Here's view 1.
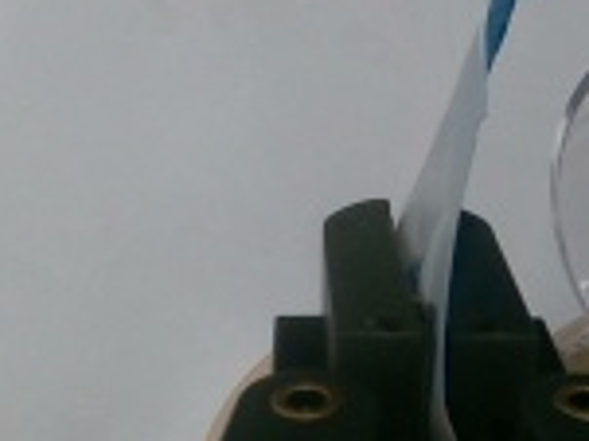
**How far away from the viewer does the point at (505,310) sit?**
about 3.6 inches

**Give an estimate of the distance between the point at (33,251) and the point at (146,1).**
about 3.6 inches

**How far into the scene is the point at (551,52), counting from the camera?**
about 11.6 inches

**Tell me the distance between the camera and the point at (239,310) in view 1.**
about 10.0 inches

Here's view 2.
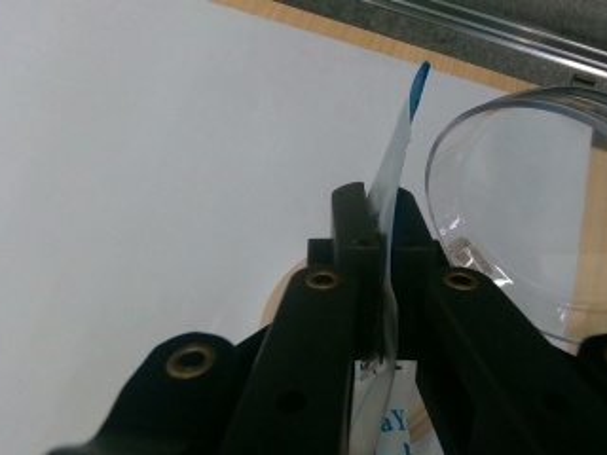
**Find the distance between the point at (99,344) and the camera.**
about 9.7 inches

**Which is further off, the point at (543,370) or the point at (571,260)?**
the point at (571,260)

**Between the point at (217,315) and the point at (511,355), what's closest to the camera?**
the point at (511,355)

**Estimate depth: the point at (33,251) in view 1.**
about 10.1 inches

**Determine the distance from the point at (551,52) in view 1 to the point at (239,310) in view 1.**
about 5.6 inches

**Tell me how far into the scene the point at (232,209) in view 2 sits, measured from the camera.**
about 10.5 inches

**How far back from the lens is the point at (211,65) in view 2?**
about 11.6 inches

